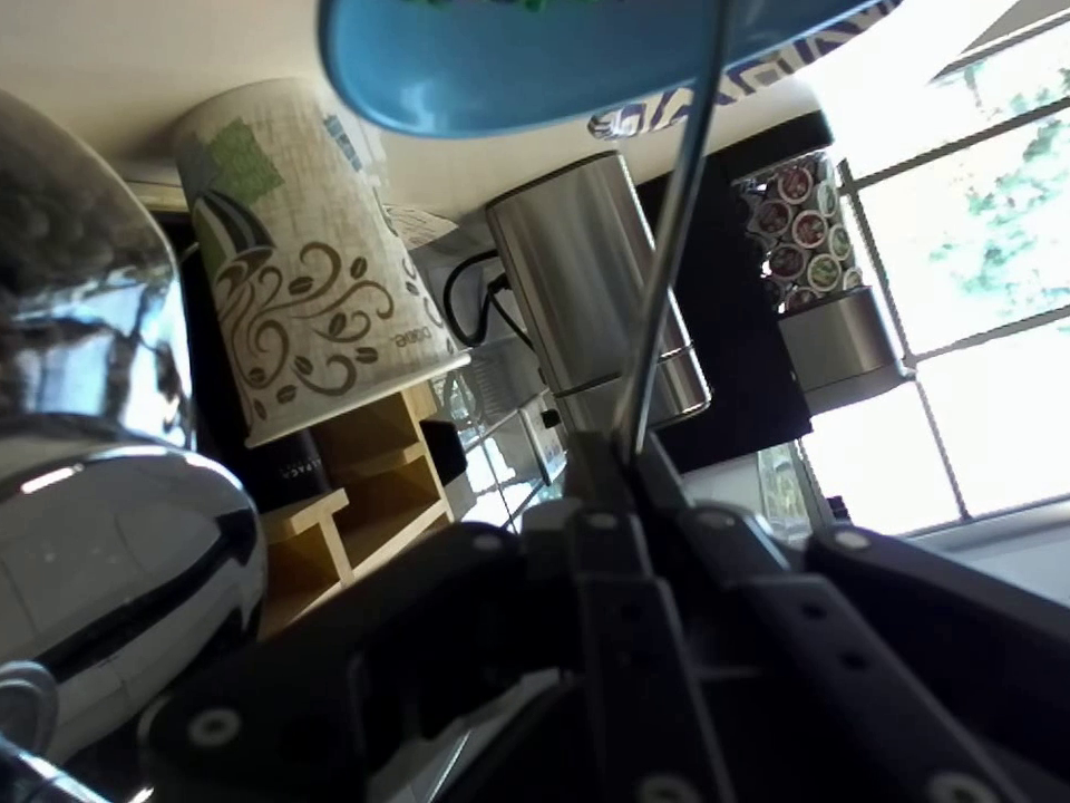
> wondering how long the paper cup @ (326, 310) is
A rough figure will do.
4 in.
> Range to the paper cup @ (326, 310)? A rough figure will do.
11 in.
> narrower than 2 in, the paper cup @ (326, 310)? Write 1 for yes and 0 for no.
0
